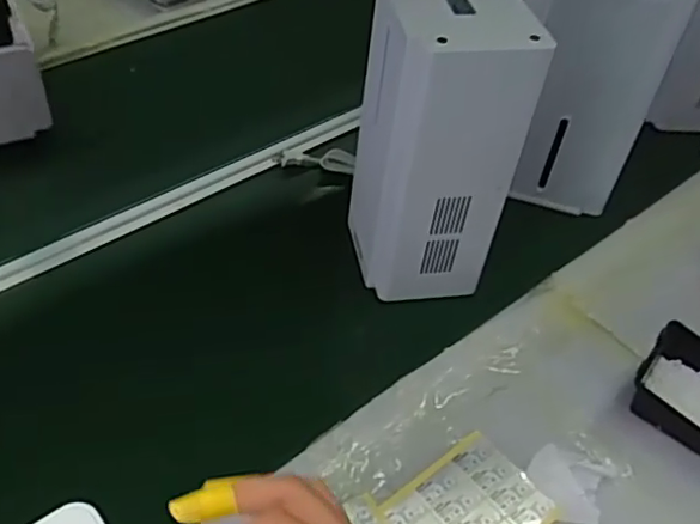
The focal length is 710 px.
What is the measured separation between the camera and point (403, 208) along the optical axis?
81.7cm

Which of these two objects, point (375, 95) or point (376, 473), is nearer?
point (376, 473)

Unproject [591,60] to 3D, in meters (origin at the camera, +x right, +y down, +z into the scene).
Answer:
(0.305, -0.255, 0.926)

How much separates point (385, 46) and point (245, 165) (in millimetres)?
357

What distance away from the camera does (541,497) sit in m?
0.73

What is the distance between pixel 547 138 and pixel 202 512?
2.787ft

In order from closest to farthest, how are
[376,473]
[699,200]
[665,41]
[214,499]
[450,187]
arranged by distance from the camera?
[214,499] → [376,473] → [450,187] → [665,41] → [699,200]

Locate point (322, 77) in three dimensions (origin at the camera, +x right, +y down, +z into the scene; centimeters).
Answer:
(-6.3, -41.6, 160.8)

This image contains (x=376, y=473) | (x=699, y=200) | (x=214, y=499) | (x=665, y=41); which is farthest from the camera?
(x=699, y=200)

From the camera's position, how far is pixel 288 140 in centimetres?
108.2

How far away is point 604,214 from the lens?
1076mm

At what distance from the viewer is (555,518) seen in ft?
2.36

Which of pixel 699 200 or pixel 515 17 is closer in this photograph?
pixel 515 17

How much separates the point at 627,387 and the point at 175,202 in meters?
0.62

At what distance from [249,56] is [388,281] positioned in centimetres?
94.8

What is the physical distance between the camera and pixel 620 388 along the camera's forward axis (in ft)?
2.64

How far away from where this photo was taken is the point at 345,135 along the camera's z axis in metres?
1.08

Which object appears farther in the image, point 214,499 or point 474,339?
point 474,339

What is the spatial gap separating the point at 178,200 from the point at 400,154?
364 mm

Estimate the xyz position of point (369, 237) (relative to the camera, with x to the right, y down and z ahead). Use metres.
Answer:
(0.024, -0.031, 0.895)

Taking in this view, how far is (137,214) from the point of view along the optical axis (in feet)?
3.16

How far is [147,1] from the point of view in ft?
4.45

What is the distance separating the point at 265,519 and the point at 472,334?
631 millimetres
